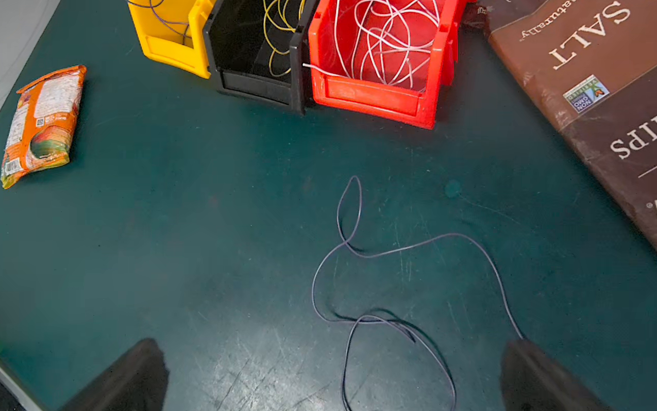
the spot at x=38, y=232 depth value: 0.478 m
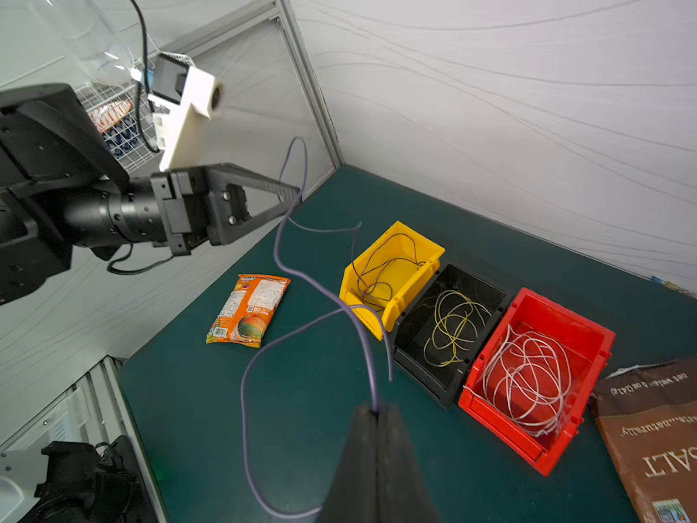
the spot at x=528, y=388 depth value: 0.412 m
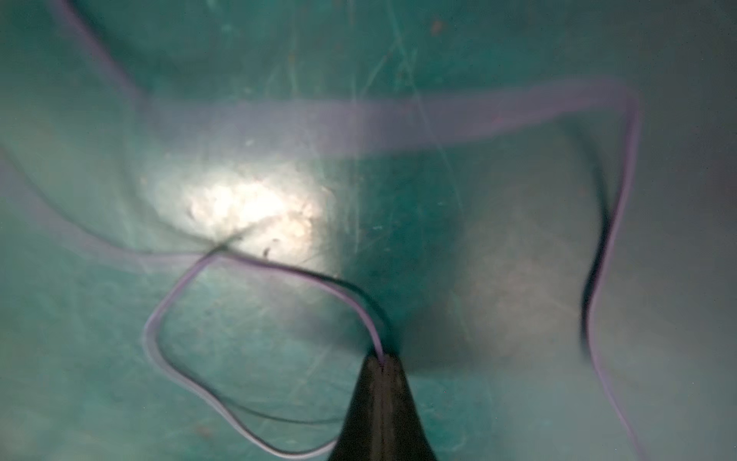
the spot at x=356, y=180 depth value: 0.069 m
